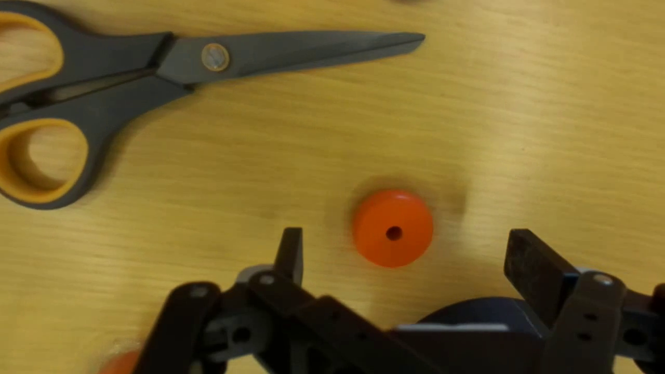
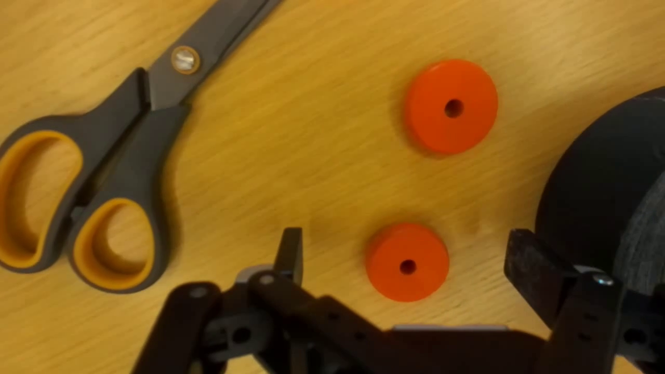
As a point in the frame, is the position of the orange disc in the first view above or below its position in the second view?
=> Below.
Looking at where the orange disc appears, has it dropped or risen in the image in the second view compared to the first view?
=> Risen.
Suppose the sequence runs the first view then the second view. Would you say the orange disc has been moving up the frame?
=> Yes.
